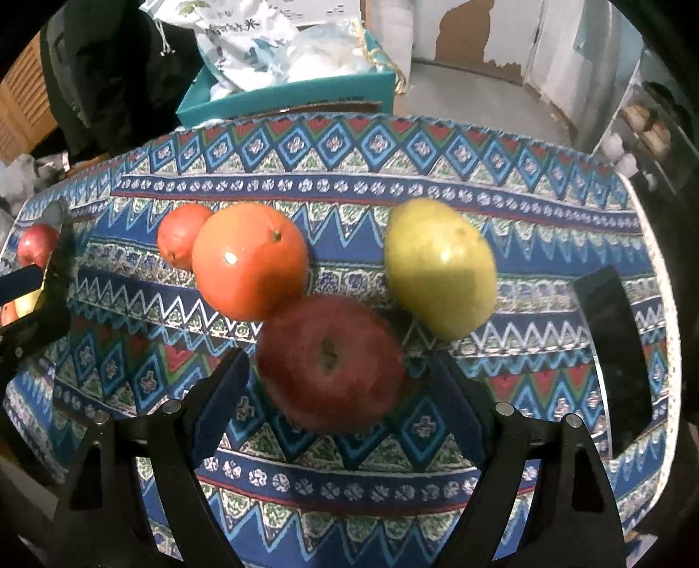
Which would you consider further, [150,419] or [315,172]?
[315,172]

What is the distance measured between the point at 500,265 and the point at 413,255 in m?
0.096

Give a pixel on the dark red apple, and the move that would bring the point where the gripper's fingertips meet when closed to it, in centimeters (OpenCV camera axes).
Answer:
[332,363], offset (-0.3, -0.6, -3.1)

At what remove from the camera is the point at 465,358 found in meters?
0.151

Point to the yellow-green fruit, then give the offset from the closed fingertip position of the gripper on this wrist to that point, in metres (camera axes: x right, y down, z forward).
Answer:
(441,267), offset (0.047, -0.044, -0.012)

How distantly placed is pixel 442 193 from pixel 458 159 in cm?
4.0

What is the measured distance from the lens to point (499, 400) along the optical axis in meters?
0.136

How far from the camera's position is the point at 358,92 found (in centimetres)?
33.0

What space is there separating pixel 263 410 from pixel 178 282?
0.109 meters

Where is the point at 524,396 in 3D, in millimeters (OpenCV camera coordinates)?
(122, 74, 134)

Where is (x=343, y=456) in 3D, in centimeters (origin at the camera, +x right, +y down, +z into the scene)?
(0.3, 9.8, 13.0)

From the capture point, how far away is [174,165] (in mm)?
213

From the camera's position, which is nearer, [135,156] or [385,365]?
[385,365]

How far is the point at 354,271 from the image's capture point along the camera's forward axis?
0.178 metres

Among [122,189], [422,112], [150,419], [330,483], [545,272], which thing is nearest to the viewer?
[150,419]

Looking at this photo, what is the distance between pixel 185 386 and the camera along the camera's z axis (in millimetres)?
146

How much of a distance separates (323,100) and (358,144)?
0.212m

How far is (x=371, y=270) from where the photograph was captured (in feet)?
0.582

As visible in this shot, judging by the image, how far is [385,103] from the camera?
35.1cm
